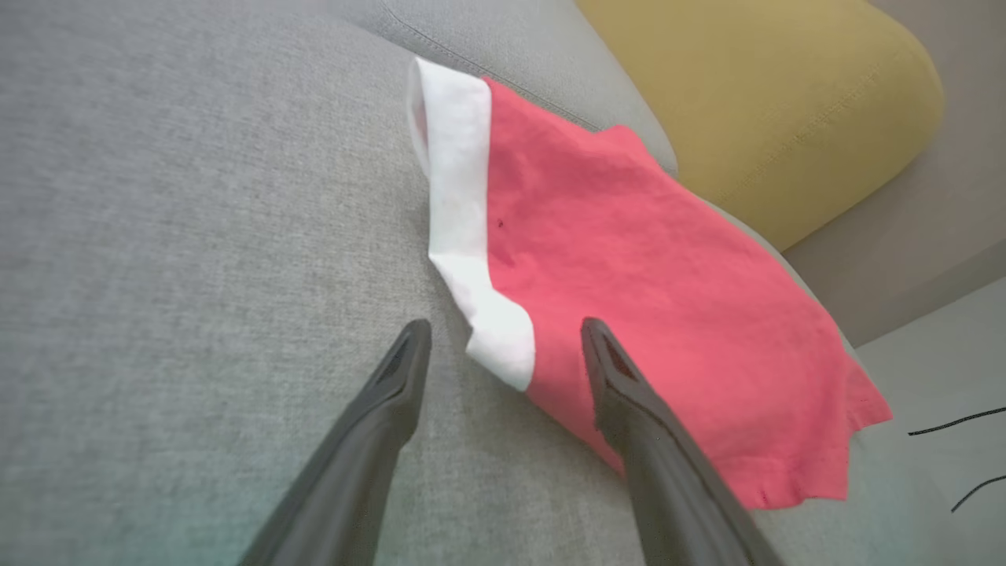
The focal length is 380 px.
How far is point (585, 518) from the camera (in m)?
0.120
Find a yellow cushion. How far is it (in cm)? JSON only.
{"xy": [791, 89], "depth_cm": 57.8}
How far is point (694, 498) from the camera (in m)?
0.061
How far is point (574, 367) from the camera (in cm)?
11.1
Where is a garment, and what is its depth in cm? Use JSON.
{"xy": [574, 237], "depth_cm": 14.6}
